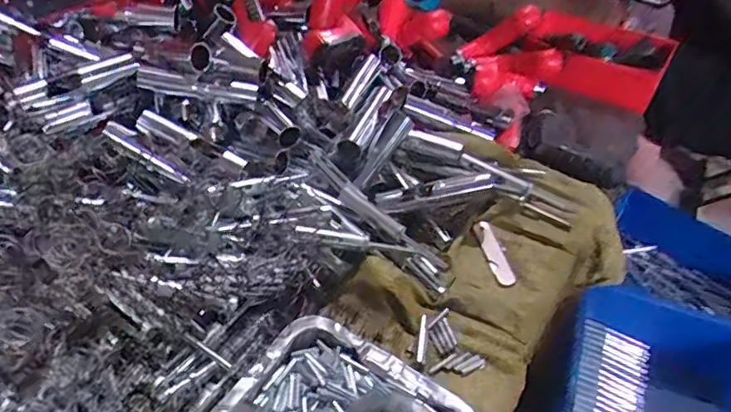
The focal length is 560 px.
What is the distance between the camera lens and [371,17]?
2.514ft

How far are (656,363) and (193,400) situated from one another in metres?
0.896

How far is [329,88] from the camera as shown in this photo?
2.213 ft

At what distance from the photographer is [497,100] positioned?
0.769 m

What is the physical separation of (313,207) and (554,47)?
439 mm

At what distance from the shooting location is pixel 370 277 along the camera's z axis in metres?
0.533

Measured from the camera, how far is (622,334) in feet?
3.377

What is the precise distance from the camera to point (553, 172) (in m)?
0.681

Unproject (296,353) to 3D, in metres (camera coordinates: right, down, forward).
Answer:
(-0.059, 0.126, 0.480)

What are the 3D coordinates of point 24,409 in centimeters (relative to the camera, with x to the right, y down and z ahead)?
(-24.1, 14.4, 39.5)

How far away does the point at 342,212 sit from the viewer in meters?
0.580

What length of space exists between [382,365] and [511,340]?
12.8cm

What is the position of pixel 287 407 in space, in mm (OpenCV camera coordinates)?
(-63, 161, 447)

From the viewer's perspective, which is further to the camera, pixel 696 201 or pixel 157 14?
pixel 696 201

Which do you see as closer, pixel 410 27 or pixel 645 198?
pixel 410 27

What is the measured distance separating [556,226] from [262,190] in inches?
12.88

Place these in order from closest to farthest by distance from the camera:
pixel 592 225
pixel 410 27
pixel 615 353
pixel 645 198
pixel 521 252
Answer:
1. pixel 521 252
2. pixel 592 225
3. pixel 410 27
4. pixel 615 353
5. pixel 645 198

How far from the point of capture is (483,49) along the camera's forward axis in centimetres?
84.6

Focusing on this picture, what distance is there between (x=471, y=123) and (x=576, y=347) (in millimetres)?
513

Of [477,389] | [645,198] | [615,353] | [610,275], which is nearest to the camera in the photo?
[477,389]

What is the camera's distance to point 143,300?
18.61 inches

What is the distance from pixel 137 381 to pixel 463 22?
2.525ft

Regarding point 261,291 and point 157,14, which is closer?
point 261,291
